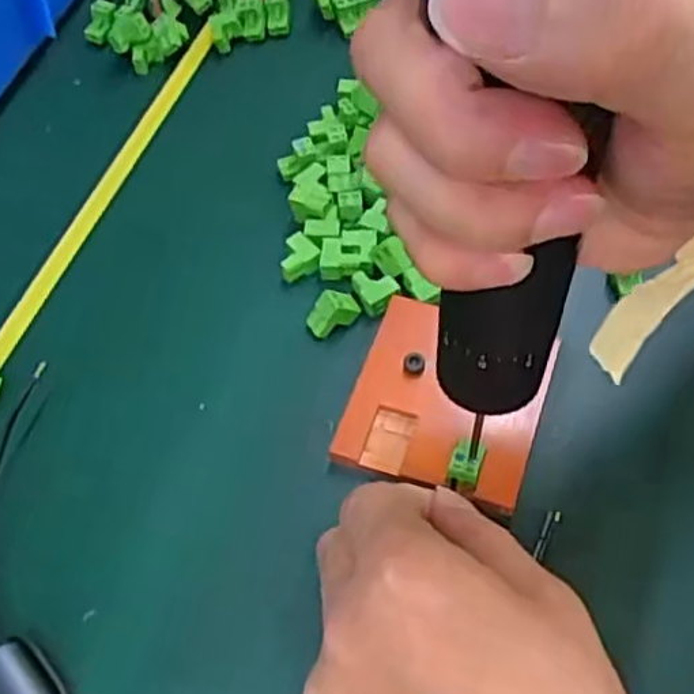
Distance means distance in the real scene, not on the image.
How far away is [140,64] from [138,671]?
302 mm

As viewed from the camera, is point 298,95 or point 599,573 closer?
point 599,573

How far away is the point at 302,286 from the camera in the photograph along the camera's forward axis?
368 millimetres

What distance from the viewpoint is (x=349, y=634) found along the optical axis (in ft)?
0.74

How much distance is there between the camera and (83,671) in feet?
0.93

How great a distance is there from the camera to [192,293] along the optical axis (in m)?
0.38

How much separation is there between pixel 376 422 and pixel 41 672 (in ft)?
0.47

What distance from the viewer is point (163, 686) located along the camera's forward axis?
28.3 centimetres

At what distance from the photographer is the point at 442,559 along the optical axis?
0.22 m

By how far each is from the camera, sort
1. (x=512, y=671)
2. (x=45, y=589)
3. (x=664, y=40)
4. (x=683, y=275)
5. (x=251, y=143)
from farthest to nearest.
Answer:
1. (x=251, y=143)
2. (x=45, y=589)
3. (x=512, y=671)
4. (x=683, y=275)
5. (x=664, y=40)

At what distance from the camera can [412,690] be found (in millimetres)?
207

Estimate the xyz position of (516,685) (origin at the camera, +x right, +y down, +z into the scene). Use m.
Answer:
(0.042, 0.084, 0.203)

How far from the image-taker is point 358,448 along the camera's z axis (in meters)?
0.32

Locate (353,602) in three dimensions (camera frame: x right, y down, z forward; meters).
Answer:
(0.002, 0.070, 0.228)

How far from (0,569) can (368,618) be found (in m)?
0.15

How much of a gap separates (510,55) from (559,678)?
5.84 inches

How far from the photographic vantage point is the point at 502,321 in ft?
0.73

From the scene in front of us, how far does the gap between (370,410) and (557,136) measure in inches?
6.95

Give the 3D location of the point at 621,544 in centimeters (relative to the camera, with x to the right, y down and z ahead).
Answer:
(10.4, 7.5, 31.0)

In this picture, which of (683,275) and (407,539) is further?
(407,539)

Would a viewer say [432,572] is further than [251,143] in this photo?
No

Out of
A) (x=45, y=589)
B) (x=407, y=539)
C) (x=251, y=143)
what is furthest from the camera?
(x=251, y=143)

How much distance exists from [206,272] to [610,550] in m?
0.21
